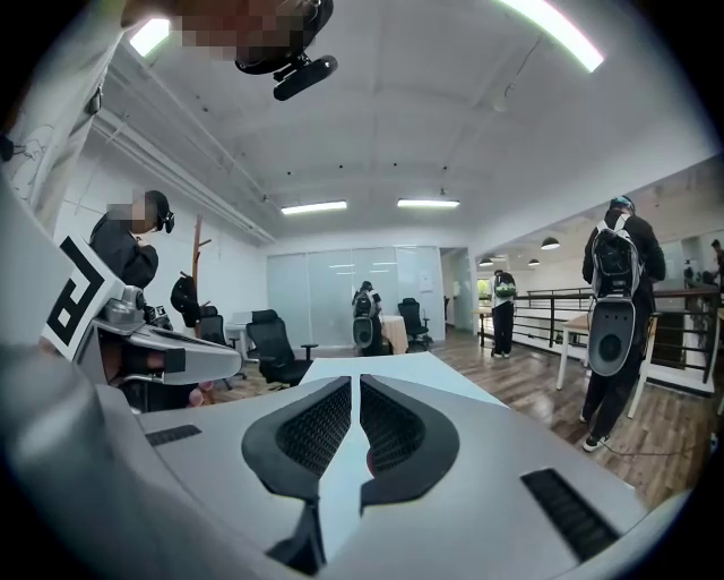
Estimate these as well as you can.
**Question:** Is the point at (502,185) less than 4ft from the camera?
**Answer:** no

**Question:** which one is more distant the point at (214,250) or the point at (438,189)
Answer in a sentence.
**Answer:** Of the point at (214,250) and the point at (438,189), the one with the larger depth is the point at (438,189).

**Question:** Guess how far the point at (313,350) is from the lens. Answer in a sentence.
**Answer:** The point at (313,350) is at a depth of 11.5ft.

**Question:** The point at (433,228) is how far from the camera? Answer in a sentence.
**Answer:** The point at (433,228) appears at a camera distance of 12.0ft.

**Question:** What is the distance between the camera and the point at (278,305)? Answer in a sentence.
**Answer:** The point at (278,305) lies at roughly 11.9ft from the camera.

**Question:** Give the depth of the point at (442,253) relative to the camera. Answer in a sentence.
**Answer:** The point at (442,253) has a depth from the camera of 13.1ft.

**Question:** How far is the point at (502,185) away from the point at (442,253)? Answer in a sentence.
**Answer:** The actual distance between the point at (502,185) and the point at (442,253) is close to 6.7ft.

